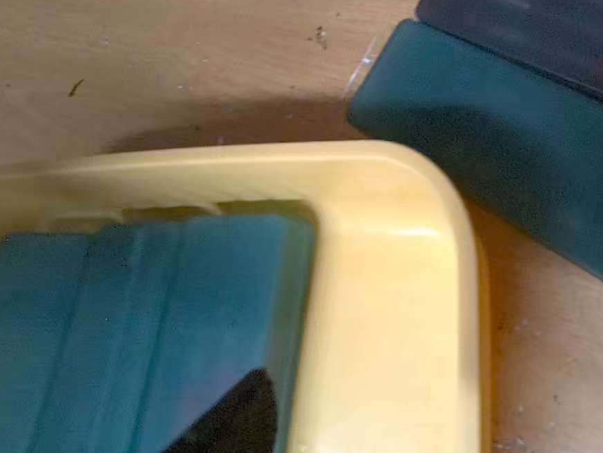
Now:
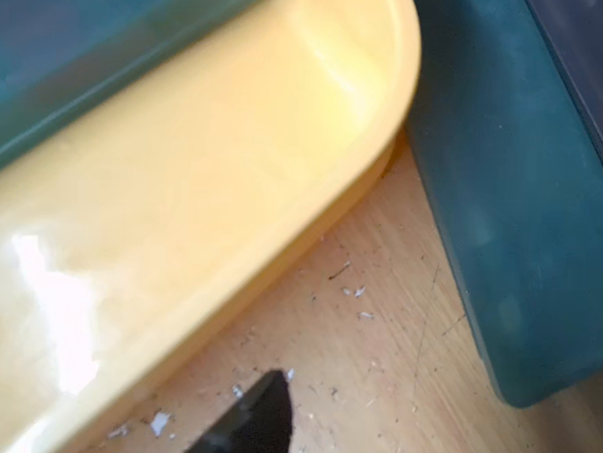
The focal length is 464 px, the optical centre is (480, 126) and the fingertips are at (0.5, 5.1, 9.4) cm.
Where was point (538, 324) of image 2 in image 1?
out of view
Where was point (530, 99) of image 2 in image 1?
[533, 109]
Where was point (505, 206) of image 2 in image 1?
[574, 191]
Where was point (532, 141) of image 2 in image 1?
[557, 135]
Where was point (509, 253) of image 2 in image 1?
[599, 218]
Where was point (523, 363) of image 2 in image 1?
out of view
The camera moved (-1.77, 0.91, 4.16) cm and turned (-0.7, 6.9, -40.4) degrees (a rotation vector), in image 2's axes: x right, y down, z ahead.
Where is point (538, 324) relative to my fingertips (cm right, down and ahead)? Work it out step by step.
Same point in image 1: out of view, so can't triangulate
Depth ≈ 16.6 cm
Right of the camera ≈ 2.1 cm
Down from the camera ≈ 6.6 cm
From the fingertips = (right, down, depth) − fingertips = (2.1, 6.6, 16.6) − (0.5, 5.1, 9.4) = (1.6, 1.5, 7.2) cm
Would closing now pinch that exact spot? no
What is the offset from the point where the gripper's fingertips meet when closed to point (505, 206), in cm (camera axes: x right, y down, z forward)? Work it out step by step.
Same point in image 1: (574, 191)
Lens distortion: small, but non-square pixels can throw off triangulation
Depth ≈ 18.0 cm
Right of the camera ≈ 1.0 cm
Down from the camera ≈ 2.9 cm
From the fingertips = (right, down, depth) − fingertips = (1.0, 2.9, 18.0) − (0.5, 5.1, 9.4) = (0.5, -2.2, 8.6) cm
Would closing now pinch that exact spot? no
